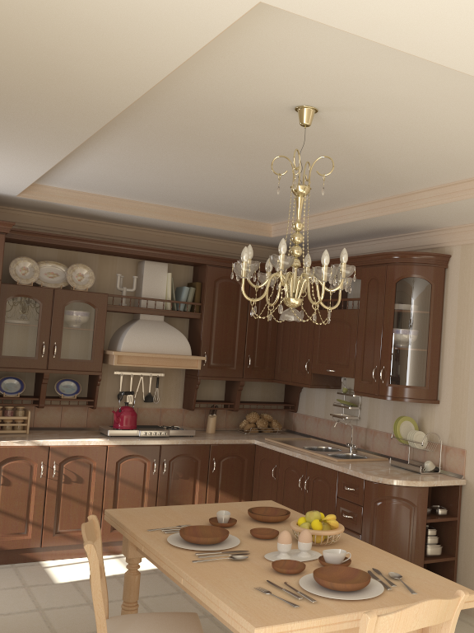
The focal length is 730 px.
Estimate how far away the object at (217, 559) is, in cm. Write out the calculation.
Endpoints: (193, 560), (248, 557)
Real size ≈ 20.7 cm
Apparent size = √((248 − 193)² + (560 − 557)²) = 55 px
Distance from the camera = focal length × real size / apparent size = 730 × 20.7 / 55 = 274.7 cm
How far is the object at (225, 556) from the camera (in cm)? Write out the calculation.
Endpoints: (196, 556), (248, 555)
Real size ≈ 20.4 cm
Apparent size = √((248 − 196)² + (556 − 555)²) = 52 px
Distance from the camera = focal length × real size / apparent size = 730 × 20.4 / 52 = 286.4 cm
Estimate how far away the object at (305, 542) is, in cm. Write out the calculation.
Endpoints: (305, 529), (303, 556)
Real size ≈ 10.8 cm
Apparent size = √((305 − 303)² + (556 − 529)²) = 27 px
Distance from the camera = focal length × real size / apparent size = 730 × 10.8 / 27 = 292.0 cm
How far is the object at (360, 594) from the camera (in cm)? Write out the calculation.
Endpoints: (298, 584), (384, 591)
Real size ≈ 30.1 cm
Apparent size = √((384 − 298)² + (591 − 584)²) = 86 px
Distance from the camera = focal length × real size / apparent size = 730 × 30.1 / 86 = 255.5 cm
